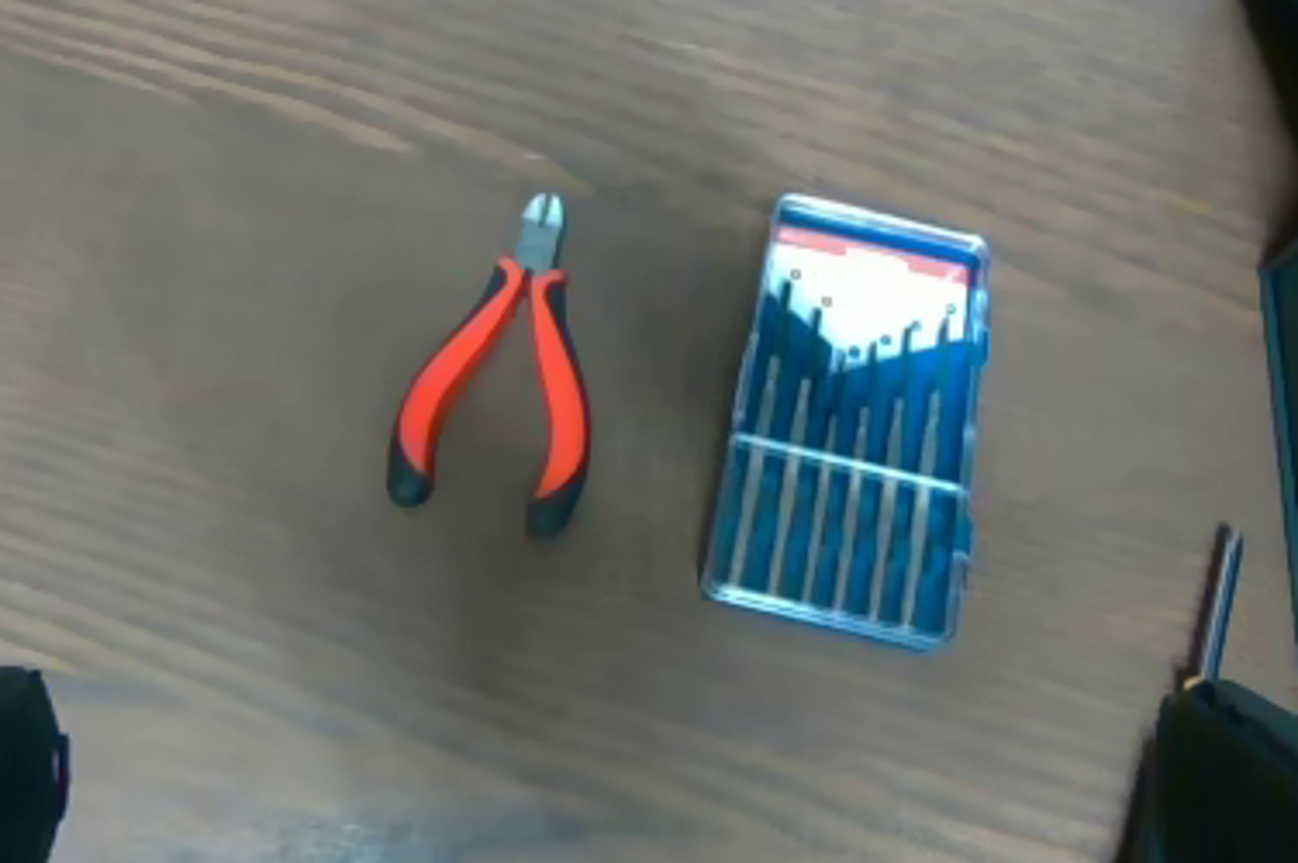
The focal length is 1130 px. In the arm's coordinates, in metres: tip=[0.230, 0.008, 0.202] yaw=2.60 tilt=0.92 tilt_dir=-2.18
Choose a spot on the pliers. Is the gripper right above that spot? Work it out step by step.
Pliers: pixel (560, 381)
Spot straight below the gripper: (529, 837)
Error right in the image ≈ 0.005 m
Error up in the image ≈ 0.124 m
Image right, in the arm's axes = (cos(yaw), sin(yaw)) = (cos(2.60), sin(2.60)) = (-0.857, 0.516)
Image up, in the arm's axes = (-sin(yaw), cos(yaw)) = (-0.516, -0.857)
Move = error right × image right + error up × image up = 0.005 × (-0.857, 0.516) + 0.124 × (-0.516, -0.857) = (-0.068, -0.104) m
Goal = tip + move = (0.230, 0.008) + (-0.068, -0.104) = (0.162, -0.096) m
Length of the move = √((-0.068)² + (-0.104)²) = 0.124 m
Lined up (within 0.02 m)? 0.124 ≥ 0.02, so no
